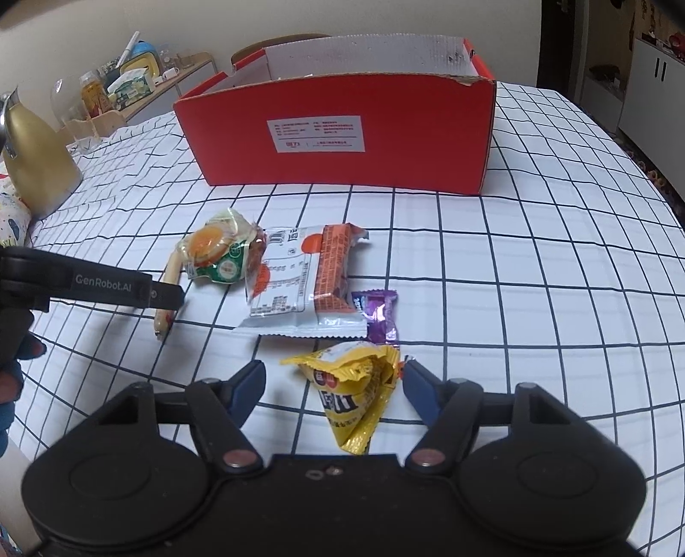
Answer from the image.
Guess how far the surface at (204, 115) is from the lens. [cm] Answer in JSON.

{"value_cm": 23.8}

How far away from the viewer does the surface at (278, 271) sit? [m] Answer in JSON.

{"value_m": 0.192}

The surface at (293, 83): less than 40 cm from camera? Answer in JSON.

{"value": true}

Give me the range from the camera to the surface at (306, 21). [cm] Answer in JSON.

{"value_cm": 83.4}

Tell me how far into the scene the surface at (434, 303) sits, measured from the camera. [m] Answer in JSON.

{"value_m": 0.194}

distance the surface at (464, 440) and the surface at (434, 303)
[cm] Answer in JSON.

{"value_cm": 13.7}

